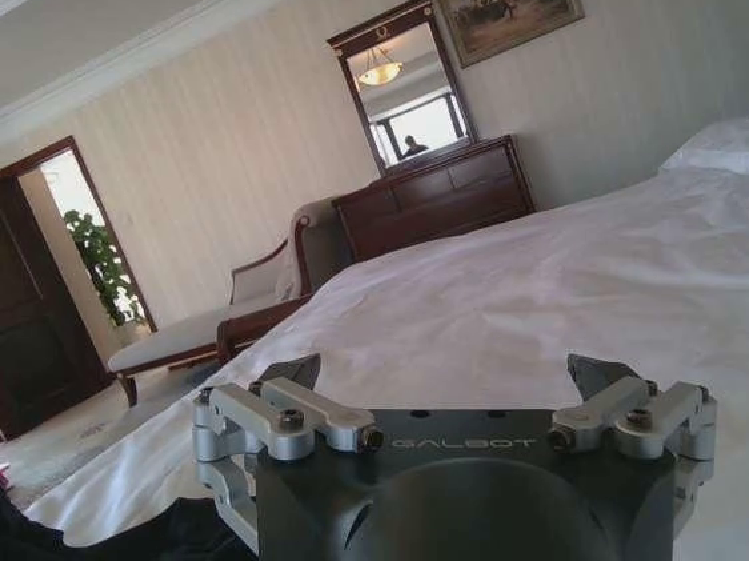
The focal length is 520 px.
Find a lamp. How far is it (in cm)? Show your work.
Pixel: (380, 73)
Edge pixels: (374, 85), (387, 54)
Span in the image = √((387 - 374)² + (85 - 54)²) = 34 px
Actual span ≈ 21.2 cm
Distance from the camera = focal length × actual span / span in the image = 520 × 21.2 / 34 = 324.2 cm
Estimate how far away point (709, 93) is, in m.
3.054
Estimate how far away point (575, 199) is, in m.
3.346
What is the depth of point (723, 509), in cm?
29.6
